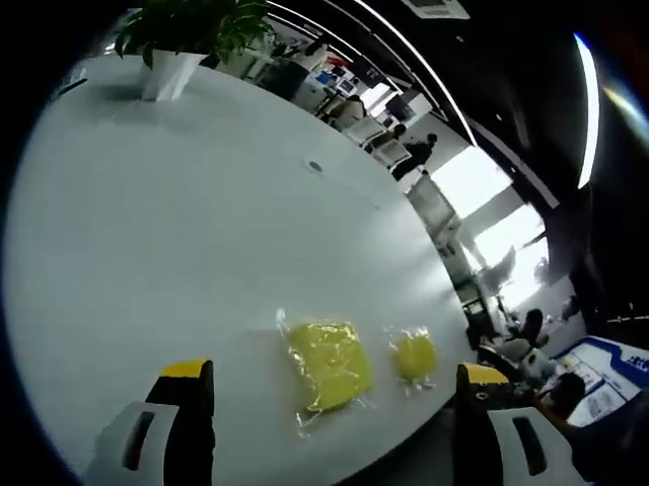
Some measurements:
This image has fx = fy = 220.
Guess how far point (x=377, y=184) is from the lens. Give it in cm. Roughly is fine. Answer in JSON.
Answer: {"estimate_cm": 78}
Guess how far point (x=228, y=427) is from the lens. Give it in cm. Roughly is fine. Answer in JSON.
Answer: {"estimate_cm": 12}
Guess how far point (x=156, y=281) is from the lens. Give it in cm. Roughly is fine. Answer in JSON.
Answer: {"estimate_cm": 14}
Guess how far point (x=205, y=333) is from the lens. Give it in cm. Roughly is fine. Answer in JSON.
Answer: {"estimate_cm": 16}
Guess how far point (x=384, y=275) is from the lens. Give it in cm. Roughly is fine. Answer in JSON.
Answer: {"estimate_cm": 43}
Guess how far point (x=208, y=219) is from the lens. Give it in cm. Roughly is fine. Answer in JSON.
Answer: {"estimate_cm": 22}
